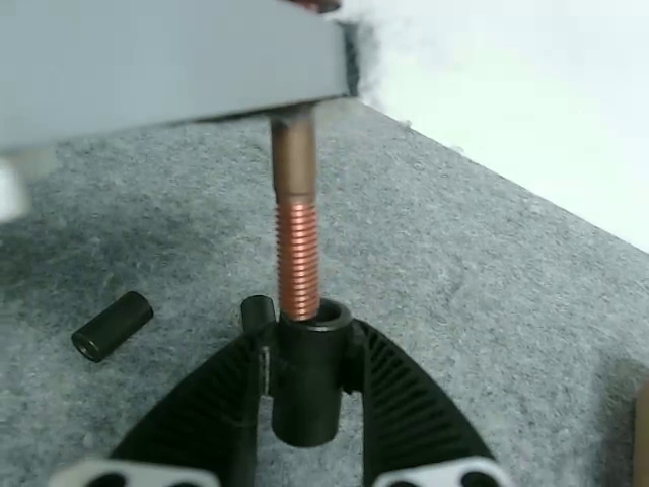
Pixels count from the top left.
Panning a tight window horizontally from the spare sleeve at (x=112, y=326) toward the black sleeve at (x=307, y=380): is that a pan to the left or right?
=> right
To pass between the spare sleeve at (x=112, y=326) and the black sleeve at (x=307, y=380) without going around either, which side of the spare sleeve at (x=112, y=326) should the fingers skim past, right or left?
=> right
